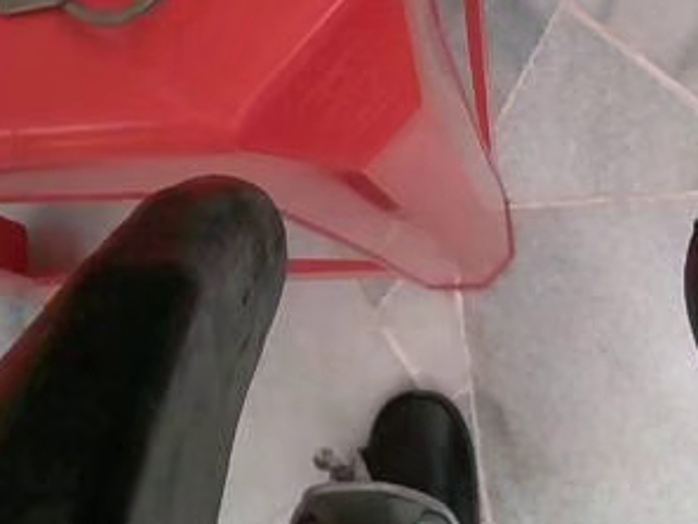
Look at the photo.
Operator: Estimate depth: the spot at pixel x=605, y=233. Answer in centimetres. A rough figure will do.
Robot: 62
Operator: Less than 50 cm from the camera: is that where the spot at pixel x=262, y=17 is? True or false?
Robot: True
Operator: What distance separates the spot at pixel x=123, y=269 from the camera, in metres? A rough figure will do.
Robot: 0.08
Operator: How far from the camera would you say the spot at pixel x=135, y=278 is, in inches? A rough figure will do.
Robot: 3
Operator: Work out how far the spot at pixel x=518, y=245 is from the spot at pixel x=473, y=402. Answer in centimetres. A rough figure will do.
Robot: 11
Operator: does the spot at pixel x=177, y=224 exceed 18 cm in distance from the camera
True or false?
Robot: False
